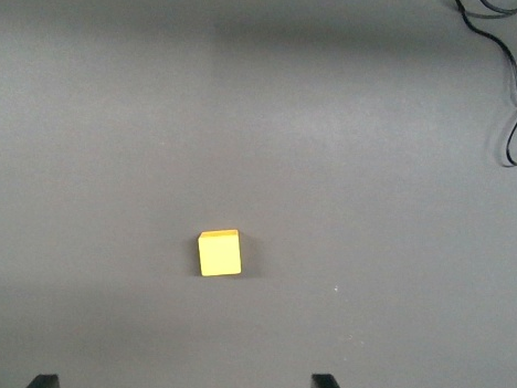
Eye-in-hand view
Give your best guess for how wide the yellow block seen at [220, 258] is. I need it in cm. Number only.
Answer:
5
